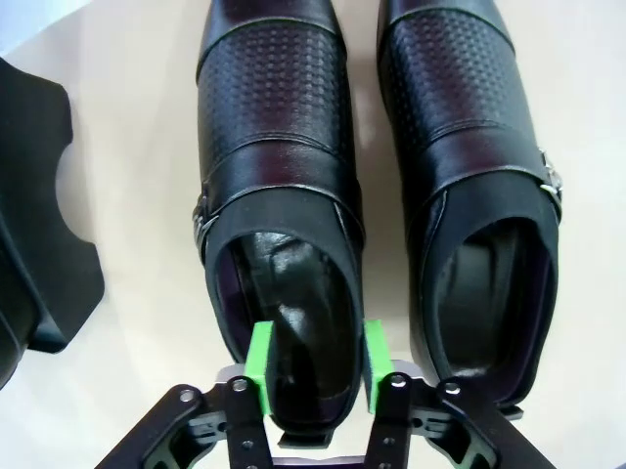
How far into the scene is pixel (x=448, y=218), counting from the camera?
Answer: approx. 12.6 cm
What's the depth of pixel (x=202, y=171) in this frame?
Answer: approx. 16.2 cm
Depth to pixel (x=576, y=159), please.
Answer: approx. 19.7 cm
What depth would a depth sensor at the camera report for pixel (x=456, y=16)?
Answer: approx. 14.6 cm
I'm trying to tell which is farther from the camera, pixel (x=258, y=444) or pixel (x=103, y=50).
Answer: pixel (x=103, y=50)
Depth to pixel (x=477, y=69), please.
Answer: approx. 13.9 cm
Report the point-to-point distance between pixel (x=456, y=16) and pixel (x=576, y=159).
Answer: approx. 13.7 cm
